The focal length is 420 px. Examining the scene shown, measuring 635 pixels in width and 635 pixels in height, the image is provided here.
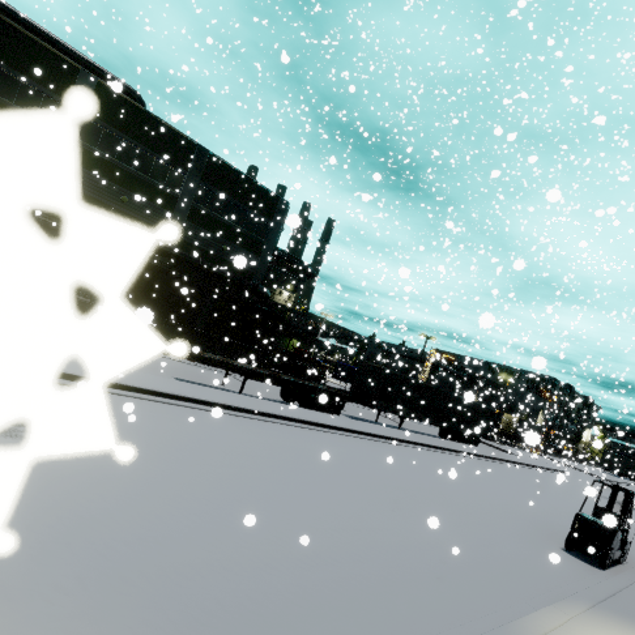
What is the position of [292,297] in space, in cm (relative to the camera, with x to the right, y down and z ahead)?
(-354, -253, 5975)

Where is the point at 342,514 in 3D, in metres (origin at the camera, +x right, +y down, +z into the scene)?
(0.54, 4.18, 8.47)

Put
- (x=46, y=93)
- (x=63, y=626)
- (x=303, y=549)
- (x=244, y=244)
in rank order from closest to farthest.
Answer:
1. (x=63, y=626)
2. (x=303, y=549)
3. (x=46, y=93)
4. (x=244, y=244)

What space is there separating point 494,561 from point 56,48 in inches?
1384

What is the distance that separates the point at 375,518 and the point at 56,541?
6.31 meters

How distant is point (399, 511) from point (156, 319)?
72.3ft

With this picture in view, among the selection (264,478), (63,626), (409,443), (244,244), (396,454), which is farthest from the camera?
(244,244)

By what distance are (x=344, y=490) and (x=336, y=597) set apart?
498 centimetres

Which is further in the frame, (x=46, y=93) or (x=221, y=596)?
(x=46, y=93)

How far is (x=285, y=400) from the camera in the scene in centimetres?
2433

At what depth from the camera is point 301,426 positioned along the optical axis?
55.4 feet

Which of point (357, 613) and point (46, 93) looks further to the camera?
point (46, 93)

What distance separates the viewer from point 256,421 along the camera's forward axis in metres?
15.3

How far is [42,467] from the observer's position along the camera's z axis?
636 centimetres

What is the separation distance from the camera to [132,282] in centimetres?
2739

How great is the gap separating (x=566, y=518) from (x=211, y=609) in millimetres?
17531

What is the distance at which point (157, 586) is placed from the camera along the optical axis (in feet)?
14.4

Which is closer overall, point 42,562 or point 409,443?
point 42,562

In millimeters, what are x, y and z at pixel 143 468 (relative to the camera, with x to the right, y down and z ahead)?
(-3175, 2785, 7518)

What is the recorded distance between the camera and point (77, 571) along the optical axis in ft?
13.9

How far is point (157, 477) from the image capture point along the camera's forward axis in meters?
7.32

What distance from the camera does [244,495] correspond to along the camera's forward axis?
25.5 ft

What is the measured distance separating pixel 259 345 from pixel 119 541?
2768 centimetres
